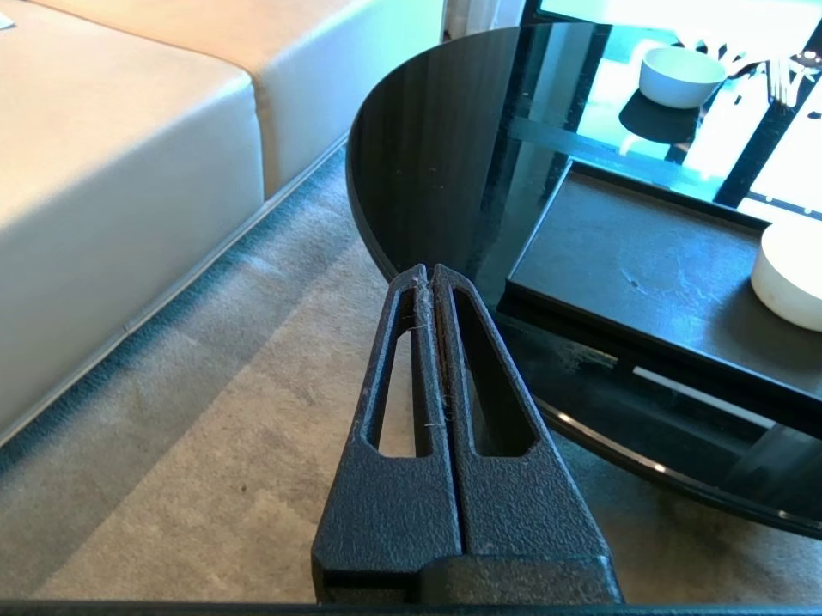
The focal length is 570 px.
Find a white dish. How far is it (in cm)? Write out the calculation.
Pixel: (680, 71)
Endpoints: (641, 68), (717, 88)
Size in the image = sqrt((717 - 641)^2 + (88 - 68)^2) = 79 px
Actual size ≈ 10.6 cm
Depth = focal length * actual size / size in the image = 570 * 10.6 / 79 = 76.5 cm
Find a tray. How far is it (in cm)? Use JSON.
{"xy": [627, 279], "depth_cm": 54.8}
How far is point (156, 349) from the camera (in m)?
1.023
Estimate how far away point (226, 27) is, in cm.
99.7
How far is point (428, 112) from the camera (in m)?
0.765
